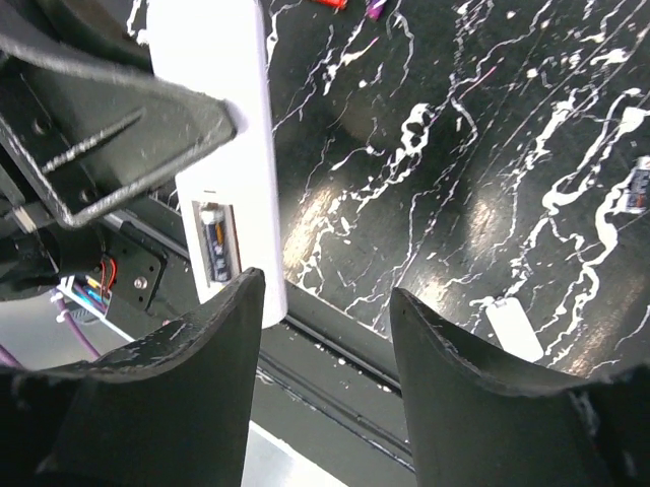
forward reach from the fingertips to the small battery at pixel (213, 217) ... 3.4 cm
